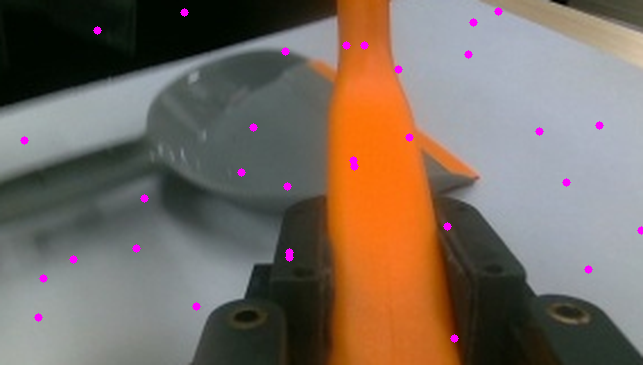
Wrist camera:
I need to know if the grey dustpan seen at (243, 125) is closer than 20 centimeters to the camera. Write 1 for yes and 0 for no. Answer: 0
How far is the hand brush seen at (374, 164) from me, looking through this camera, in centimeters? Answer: 9.6 centimeters
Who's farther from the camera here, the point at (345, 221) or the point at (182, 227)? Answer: The point at (182, 227)
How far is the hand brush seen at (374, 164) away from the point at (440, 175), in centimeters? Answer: 17.2 centimeters
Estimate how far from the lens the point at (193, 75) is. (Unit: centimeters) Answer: 33.1 centimeters
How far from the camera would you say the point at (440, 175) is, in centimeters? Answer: 25.9 centimeters
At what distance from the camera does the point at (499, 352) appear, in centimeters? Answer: 7.5 centimeters
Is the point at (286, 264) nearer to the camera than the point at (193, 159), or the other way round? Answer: The point at (286, 264)
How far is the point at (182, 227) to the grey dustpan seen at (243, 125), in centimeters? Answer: 9.4 centimeters
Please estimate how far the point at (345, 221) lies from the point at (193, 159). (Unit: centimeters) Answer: 20.5 centimeters
